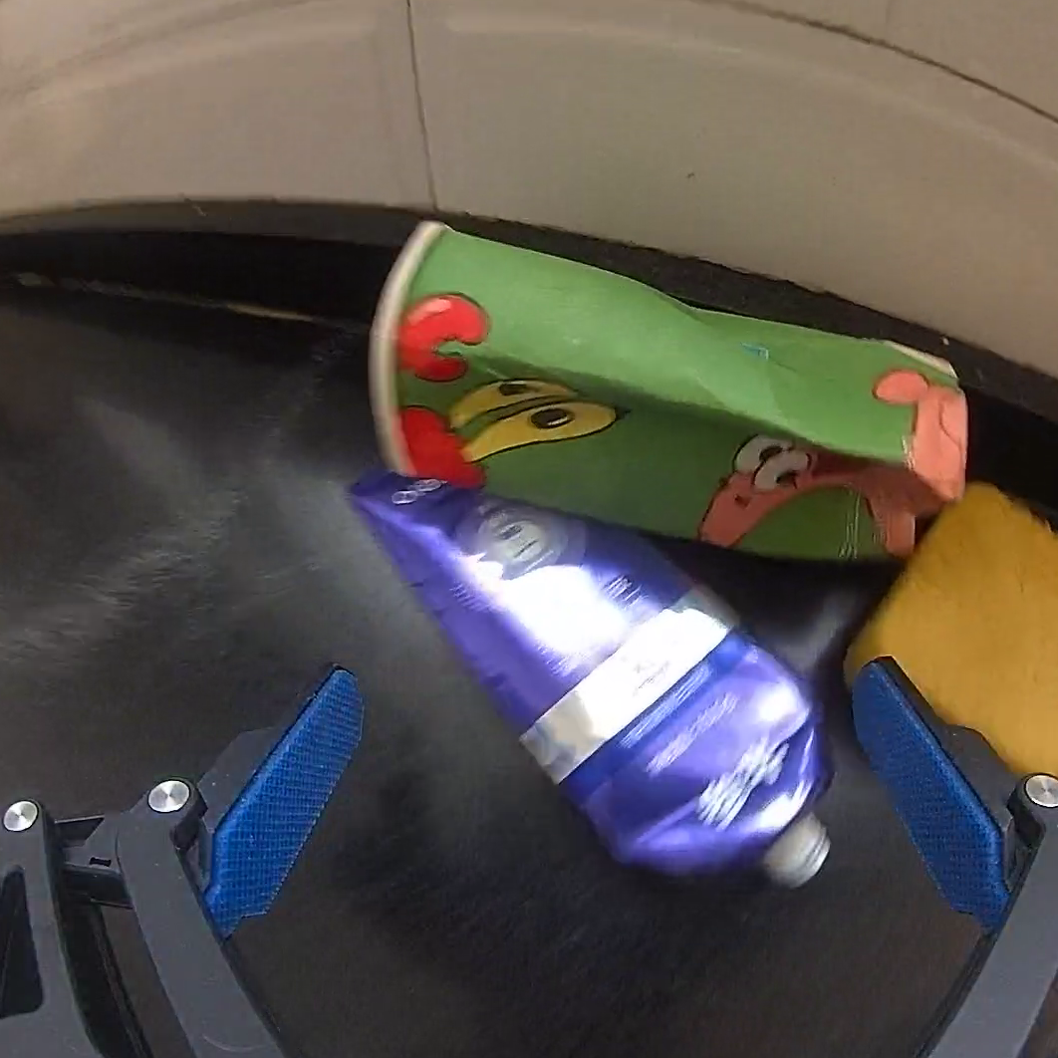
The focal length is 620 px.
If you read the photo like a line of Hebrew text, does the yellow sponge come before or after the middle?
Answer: before
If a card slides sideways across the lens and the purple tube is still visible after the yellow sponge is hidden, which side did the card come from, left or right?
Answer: right
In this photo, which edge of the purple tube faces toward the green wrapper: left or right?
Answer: left
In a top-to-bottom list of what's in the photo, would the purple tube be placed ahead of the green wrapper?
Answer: no
